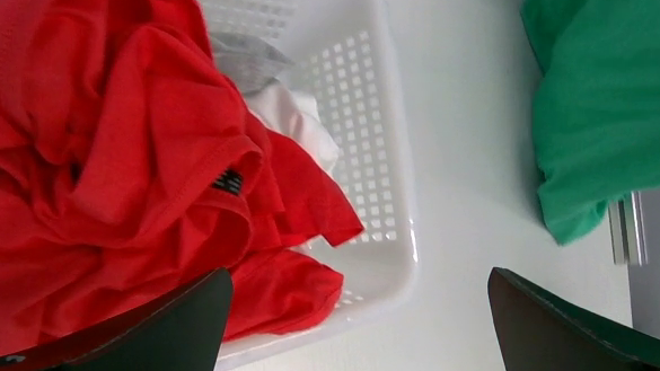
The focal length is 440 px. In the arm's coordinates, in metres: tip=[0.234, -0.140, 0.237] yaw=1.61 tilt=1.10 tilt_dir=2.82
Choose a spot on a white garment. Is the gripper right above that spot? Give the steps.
White garment: at (289, 113)
Where the gripper would land: (192, 272)
Gap right in the picture: about 0.038 m
Gap up in the picture: about 0.107 m
Picture right, in the arm's axes = (cos(yaw), sin(yaw)) = (cos(1.61), sin(1.61)) = (-0.039, 0.999)
Picture up, in the arm's axes = (-sin(yaw), cos(yaw)) = (-0.999, -0.039)
Move = gap right * picture right + gap up * picture up = 0.038 * (-0.039, 0.999) + 0.107 * (-0.999, -0.039) = (-0.108, 0.034) m
New position = tip + move = (0.234, -0.140) + (-0.108, 0.034) = (0.126, -0.106) m
Length of the move = sqrt((-0.108)^2 + 0.034^2) = 0.113 m
Lined up (within 0.02 m)? 0.113 >= 0.02, so no
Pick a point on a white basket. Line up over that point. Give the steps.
White basket: at (305, 0)
Where the gripper would land: (192, 272)
Gap right in the picture: about 0.067 m
Gap up in the picture: about 0.218 m
Picture right, in the arm's axes = (cos(yaw), sin(yaw)) = (cos(1.61), sin(1.61)) = (-0.039, 0.999)
Picture up, in the arm's axes = (-sin(yaw), cos(yaw)) = (-0.999, -0.039)
Move = gap right * picture right + gap up * picture up = 0.067 * (-0.039, 0.999) + 0.218 * (-0.999, -0.039) = (-0.220, 0.058) m
New position = tip + move = (0.234, -0.140) + (-0.220, 0.058) = (0.014, -0.082) m
Length of the move = sqrt((-0.220)^2 + 0.058^2) = 0.228 m
Lined up already (within 0.02 m)? 0.228 >= 0.02, so no
